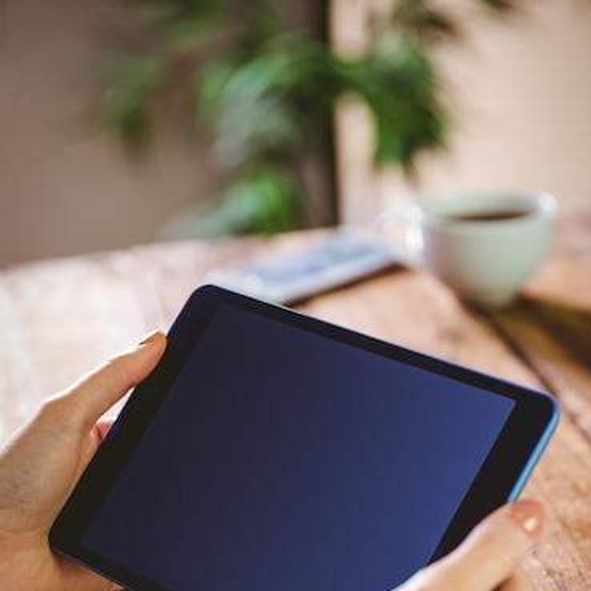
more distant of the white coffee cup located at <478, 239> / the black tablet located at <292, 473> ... white coffee cup
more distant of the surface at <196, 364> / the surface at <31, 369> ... surface at <31, 369>
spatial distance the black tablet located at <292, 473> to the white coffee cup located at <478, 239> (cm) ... 33
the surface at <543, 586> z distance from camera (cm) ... 62
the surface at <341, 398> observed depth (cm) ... 57
